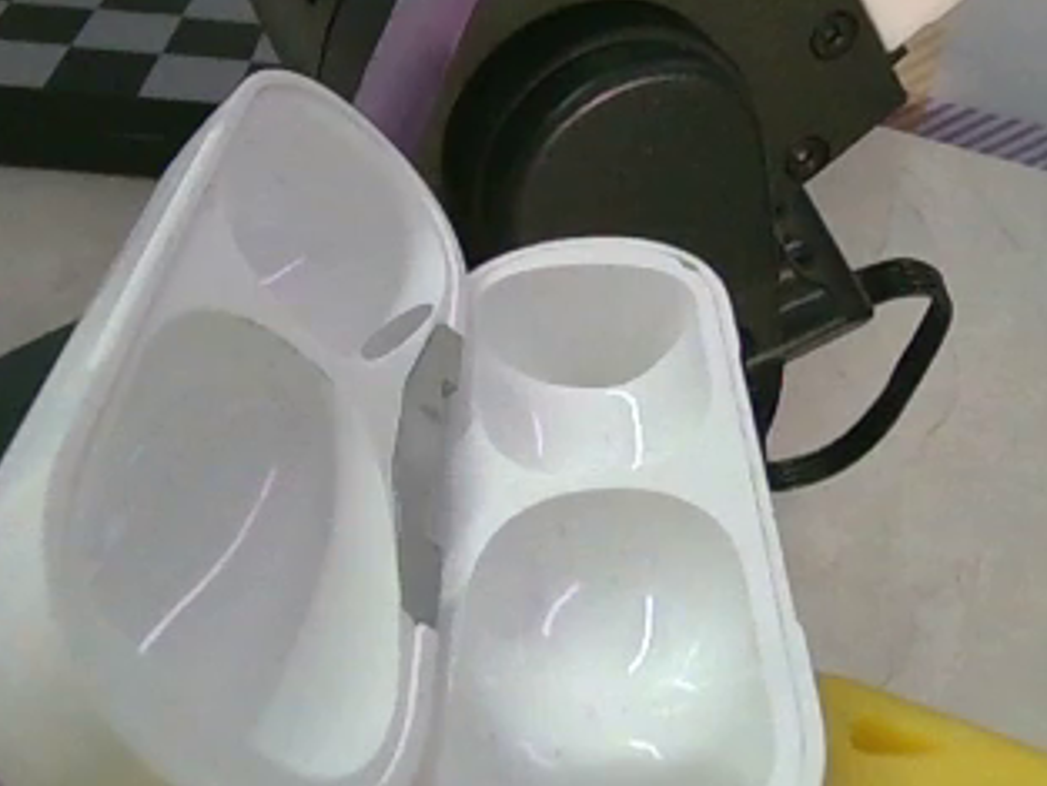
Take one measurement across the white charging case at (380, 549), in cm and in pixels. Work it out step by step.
True size ≈ 3.9 cm
Edge pixels: (41, 392), (822, 753)
Apparent size = √((822 − 41)² + (753 − 392)²) = 860 px
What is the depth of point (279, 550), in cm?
6.4
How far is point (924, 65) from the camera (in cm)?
75.9
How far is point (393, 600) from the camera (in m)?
0.065
